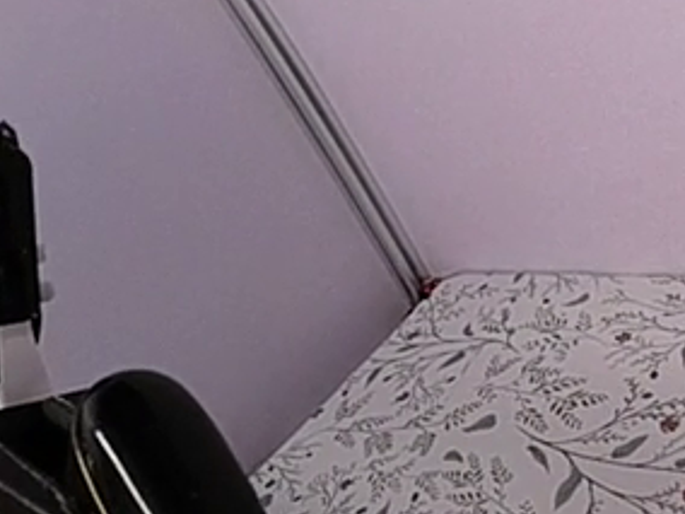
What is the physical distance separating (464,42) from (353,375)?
36.7cm

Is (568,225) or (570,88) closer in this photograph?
(570,88)

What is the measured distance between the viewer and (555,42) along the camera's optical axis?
659 millimetres

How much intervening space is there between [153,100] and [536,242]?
41.8 cm

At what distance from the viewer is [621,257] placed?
75.5 centimetres

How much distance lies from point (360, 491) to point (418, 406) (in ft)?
0.35

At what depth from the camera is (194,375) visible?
84.6cm

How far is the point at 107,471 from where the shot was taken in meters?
0.12

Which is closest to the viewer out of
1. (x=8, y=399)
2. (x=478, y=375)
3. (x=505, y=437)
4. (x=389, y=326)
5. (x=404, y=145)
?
(x=8, y=399)

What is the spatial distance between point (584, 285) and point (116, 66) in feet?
1.69

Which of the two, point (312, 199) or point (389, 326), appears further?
point (389, 326)

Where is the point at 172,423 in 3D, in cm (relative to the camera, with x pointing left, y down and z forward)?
(2.7, 2.7, 13.0)

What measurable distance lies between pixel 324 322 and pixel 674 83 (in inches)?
19.34

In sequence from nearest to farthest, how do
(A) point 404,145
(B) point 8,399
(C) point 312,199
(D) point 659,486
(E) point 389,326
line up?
1. (B) point 8,399
2. (D) point 659,486
3. (A) point 404,145
4. (C) point 312,199
5. (E) point 389,326

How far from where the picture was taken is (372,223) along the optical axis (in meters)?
0.97

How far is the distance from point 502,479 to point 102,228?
450 mm

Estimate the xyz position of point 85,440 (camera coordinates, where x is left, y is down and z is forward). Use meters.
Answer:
(0.043, 0.031, 0.130)

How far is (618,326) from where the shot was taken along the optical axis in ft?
2.29

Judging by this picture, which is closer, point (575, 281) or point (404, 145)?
point (575, 281)

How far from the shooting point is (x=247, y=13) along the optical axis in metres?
0.88

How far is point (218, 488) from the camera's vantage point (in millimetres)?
124

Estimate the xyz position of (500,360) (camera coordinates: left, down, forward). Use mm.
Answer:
(-147, 94, 752)

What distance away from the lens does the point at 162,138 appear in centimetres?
83.1
